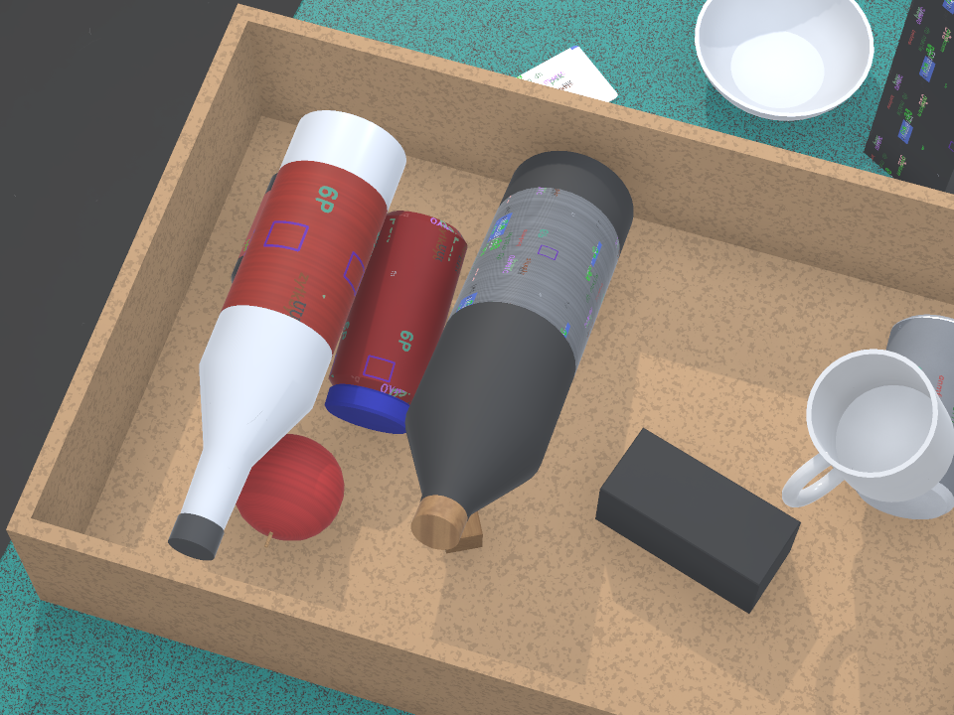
distance from the spot at pixel x=710, y=238 to the bottle at pixel x=286, y=308?
1 foot.
Please determine how far apart the spot at pixel x=295, y=190 and the box at pixel x=696, y=519 are.
1 foot.
Tell me if the bowl at pixel x=784, y=54 is nearer to the camera than 10 feet. (yes/no)
Yes.
Can you tell if the bottle at pixel x=286, y=308 is more than 9 feet away from the camera? (yes/no)
No.
How much is the distance from the bowl at pixel x=784, y=54 to the spot at pixel x=446, y=159?
1 foot.
